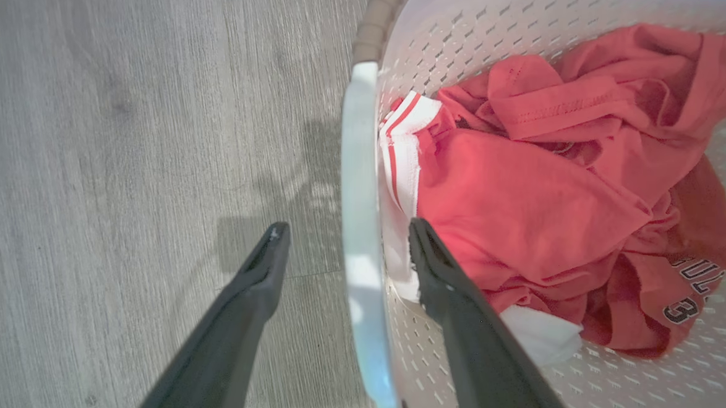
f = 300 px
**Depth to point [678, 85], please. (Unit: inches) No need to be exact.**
7

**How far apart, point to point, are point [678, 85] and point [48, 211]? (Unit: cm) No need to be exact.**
47

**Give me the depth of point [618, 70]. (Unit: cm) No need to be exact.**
17

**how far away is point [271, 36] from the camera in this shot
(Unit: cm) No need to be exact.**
24

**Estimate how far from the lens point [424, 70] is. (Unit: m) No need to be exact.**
0.18

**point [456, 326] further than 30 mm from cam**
yes

